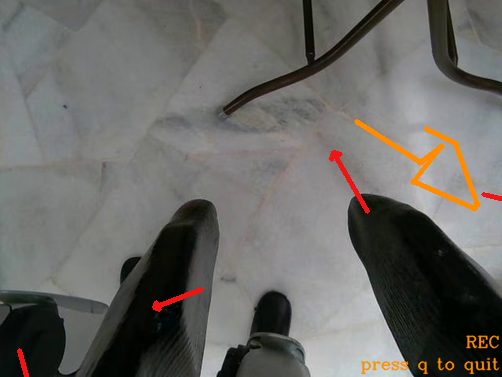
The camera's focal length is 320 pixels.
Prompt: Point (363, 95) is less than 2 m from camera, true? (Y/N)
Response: Y

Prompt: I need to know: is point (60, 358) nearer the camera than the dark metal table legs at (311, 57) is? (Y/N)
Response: Y

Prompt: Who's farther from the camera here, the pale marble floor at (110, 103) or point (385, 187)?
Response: the pale marble floor at (110, 103)

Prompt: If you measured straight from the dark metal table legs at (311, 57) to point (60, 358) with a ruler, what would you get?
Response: approximately 0.574 m

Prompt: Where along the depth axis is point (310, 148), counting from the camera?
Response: approximately 0.694 m

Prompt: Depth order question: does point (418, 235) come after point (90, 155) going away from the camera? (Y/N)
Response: N

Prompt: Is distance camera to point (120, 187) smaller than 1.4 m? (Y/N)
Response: Y

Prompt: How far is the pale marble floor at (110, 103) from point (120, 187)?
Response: approximately 0.219 m

